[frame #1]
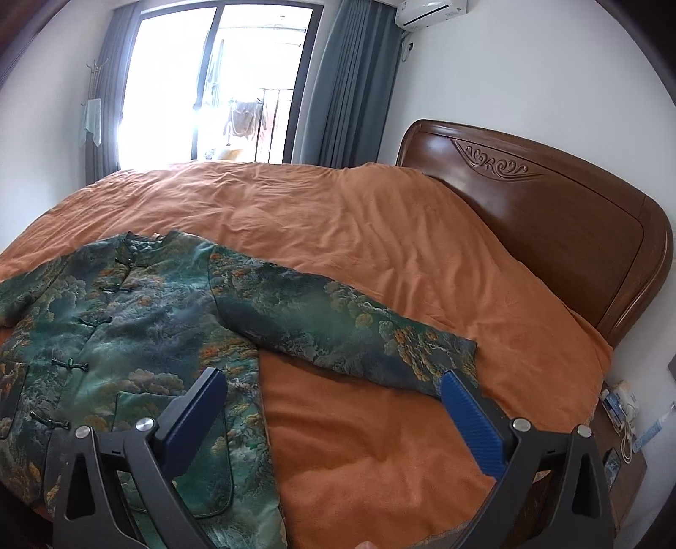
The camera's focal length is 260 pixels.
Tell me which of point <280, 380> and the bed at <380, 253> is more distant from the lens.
The bed at <380, 253>.
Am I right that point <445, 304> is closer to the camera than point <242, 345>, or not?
Nope.
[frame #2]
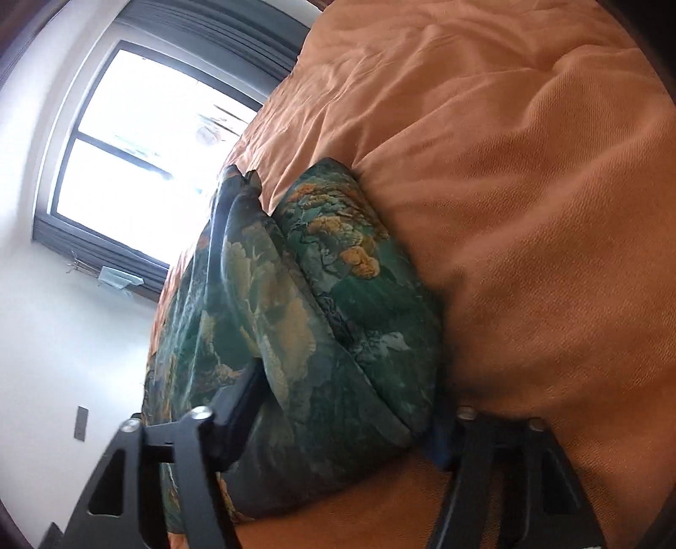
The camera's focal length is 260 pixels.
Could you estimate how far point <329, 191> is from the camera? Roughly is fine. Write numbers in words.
Fourteen centimetres.
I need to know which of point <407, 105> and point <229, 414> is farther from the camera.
Point <407, 105>.
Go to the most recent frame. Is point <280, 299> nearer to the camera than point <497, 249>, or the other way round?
Point <497, 249>.
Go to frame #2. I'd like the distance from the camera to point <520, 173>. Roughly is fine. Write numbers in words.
Eight centimetres.
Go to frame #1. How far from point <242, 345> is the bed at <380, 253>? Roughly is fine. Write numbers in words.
Forty-six centimetres.
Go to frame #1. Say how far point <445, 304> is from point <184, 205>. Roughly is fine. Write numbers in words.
Eighty-two centimetres.
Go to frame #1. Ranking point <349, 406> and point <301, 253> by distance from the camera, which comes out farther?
Point <301, 253>.
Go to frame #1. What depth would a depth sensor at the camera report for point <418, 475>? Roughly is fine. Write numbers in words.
Twenty-three centimetres.
